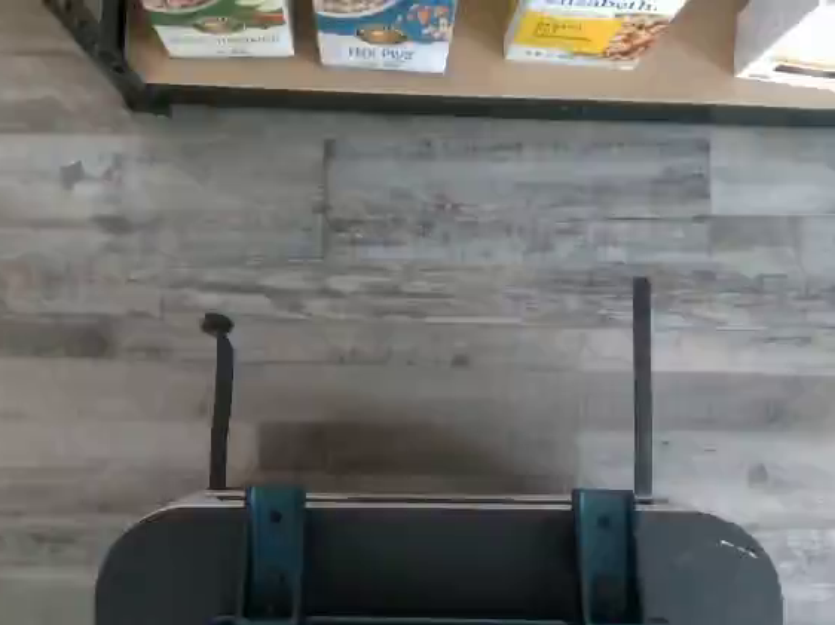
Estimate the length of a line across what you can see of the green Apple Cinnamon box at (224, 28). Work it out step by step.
Actual size ≈ 12.6 cm
Edges: (155, 28), (290, 28)
Apparent size = 290 − 155 = 135 px
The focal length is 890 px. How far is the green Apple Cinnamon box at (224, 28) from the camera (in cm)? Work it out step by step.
Distance from the camera = focal length × actual size / apparent size = 890 × 12.6 / 135 = 83.1 cm
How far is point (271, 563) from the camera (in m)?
0.635
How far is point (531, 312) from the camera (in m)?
0.982
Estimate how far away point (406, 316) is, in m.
0.985
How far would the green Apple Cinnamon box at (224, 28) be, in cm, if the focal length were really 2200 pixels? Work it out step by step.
Distance from the camera = focal length × actual size / apparent size = 2200 × 12.6 / 135 = 205.3 cm
